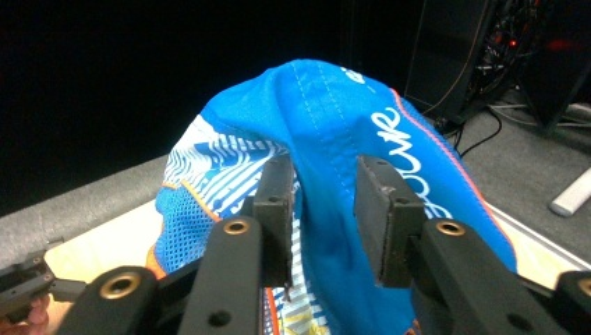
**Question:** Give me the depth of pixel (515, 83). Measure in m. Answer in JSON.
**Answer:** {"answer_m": 1.70}

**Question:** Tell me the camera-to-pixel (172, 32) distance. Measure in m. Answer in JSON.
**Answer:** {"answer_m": 1.03}

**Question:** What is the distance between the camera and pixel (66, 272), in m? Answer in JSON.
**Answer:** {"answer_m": 0.38}

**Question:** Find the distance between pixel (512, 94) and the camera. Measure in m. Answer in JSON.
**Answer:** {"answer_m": 1.74}

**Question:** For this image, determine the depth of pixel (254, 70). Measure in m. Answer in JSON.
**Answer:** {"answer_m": 1.27}

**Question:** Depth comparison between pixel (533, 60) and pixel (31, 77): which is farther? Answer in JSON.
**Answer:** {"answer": "pixel (533, 60)"}

